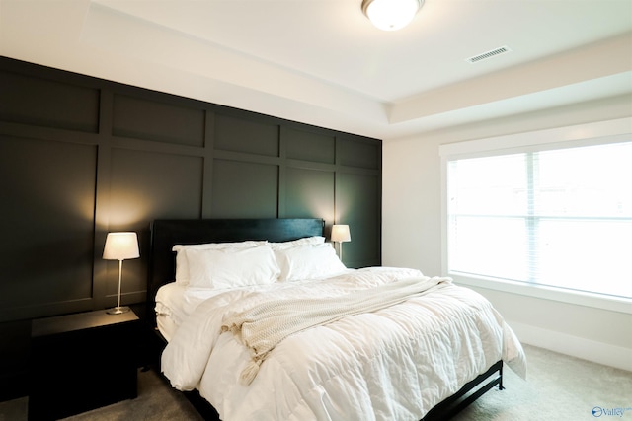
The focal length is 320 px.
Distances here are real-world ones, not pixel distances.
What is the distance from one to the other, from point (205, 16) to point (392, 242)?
3.80 m

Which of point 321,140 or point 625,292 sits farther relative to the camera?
point 321,140

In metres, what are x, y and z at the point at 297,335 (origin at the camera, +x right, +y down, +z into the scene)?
(-0.09, 0.62, 1.61)

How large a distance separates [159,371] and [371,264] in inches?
125

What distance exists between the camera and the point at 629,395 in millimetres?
2494

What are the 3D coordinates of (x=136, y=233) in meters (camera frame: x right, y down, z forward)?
(-1.64, 0.21, 2.96)

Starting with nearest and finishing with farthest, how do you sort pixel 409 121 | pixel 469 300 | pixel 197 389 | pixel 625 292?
pixel 197 389 → pixel 469 300 → pixel 625 292 → pixel 409 121

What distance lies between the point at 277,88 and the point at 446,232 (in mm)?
2826

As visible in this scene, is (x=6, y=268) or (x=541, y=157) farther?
(x=541, y=157)

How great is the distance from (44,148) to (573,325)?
513 cm

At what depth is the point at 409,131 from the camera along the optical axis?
179 inches

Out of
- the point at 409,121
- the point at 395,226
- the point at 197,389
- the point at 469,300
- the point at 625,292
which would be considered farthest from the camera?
the point at 395,226

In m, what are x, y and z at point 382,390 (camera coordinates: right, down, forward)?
(0.33, 0.88, 1.58)

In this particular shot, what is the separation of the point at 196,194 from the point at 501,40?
3071 mm

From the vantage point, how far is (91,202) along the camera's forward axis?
2.75m

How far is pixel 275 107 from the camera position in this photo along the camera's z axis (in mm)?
3545

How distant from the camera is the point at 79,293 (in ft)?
8.80

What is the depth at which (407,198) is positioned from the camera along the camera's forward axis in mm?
4793

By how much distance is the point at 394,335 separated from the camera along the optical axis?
177cm

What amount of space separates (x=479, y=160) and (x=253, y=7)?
3.19 m

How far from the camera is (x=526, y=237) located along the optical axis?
12.0 feet

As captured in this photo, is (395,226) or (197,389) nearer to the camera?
(197,389)

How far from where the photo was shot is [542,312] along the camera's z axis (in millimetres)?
3527
